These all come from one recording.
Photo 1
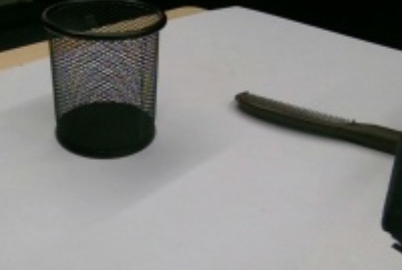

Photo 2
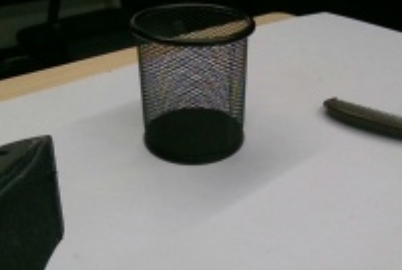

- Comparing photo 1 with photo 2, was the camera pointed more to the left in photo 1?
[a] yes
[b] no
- [b]
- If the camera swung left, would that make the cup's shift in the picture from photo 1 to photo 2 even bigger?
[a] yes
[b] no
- [a]
